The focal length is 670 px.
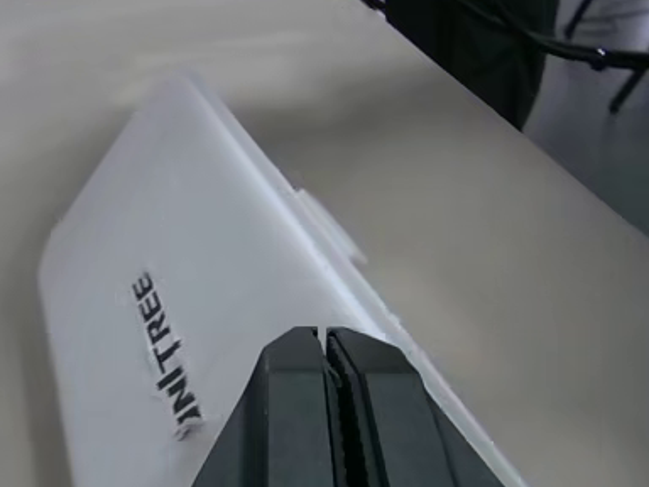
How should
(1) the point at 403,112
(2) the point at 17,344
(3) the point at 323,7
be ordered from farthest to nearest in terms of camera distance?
(3) the point at 323,7 → (1) the point at 403,112 → (2) the point at 17,344

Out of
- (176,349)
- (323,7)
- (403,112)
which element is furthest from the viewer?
(323,7)

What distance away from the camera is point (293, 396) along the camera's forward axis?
7.2cm

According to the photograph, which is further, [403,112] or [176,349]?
[403,112]

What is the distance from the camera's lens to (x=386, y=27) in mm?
415

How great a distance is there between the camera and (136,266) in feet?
0.607

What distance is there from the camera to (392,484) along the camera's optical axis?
62 mm

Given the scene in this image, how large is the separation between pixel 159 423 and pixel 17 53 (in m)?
0.360

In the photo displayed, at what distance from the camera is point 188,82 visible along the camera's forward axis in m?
0.202

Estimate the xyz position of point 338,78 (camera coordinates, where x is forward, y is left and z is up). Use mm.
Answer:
(363, -7, 87)

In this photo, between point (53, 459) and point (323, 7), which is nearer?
point (53, 459)

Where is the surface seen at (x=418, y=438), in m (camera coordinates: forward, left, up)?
(0.068, -0.010, -0.020)

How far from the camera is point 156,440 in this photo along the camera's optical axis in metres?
0.142

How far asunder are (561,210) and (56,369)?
186mm

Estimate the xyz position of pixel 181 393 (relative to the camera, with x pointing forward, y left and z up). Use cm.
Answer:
(14.3, 3.1, -3.3)

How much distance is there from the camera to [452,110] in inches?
12.81

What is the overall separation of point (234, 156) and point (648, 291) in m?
0.138

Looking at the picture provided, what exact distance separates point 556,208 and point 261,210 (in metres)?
0.141

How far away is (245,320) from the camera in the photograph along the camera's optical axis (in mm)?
140

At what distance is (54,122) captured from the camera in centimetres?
34.0

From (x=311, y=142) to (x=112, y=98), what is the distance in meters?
0.125

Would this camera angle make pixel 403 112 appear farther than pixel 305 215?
Yes

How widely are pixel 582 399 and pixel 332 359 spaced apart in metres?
0.118
